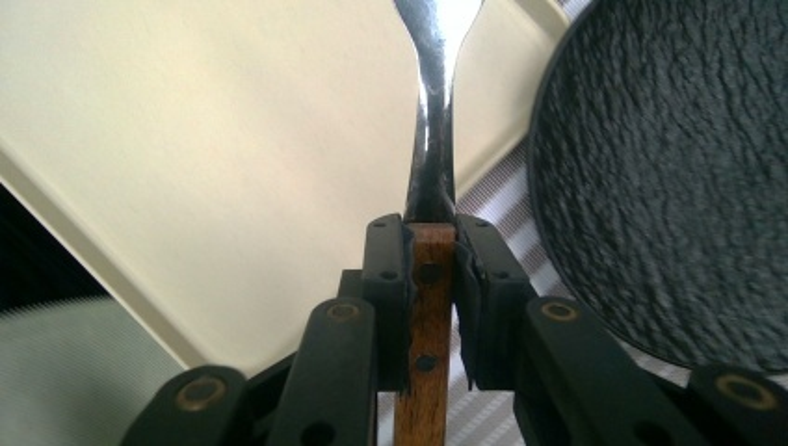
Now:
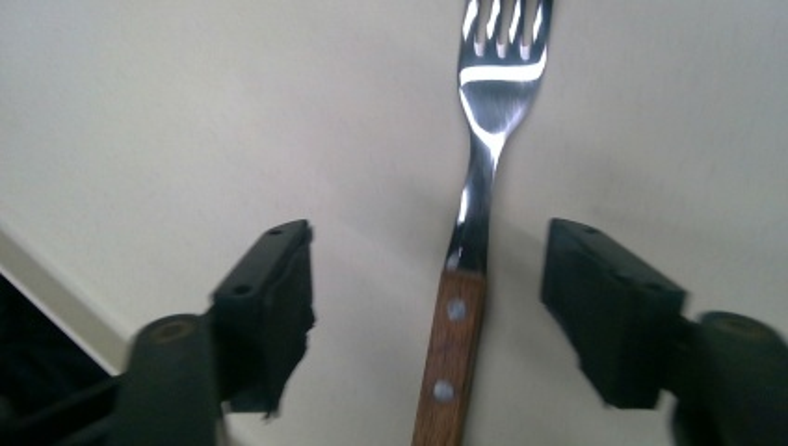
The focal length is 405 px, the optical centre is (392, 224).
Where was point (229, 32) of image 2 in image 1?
out of view
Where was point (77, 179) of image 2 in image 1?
out of view
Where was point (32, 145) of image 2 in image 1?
out of view
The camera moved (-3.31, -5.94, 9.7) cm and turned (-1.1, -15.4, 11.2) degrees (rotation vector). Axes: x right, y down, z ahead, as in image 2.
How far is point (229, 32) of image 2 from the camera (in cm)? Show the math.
Match in image 1: out of view, so can't triangulate
Estimated depth ≈ 14.7 cm
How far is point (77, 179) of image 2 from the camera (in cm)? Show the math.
Match in image 1: out of view, so can't triangulate
Estimated depth ≈ 17.7 cm
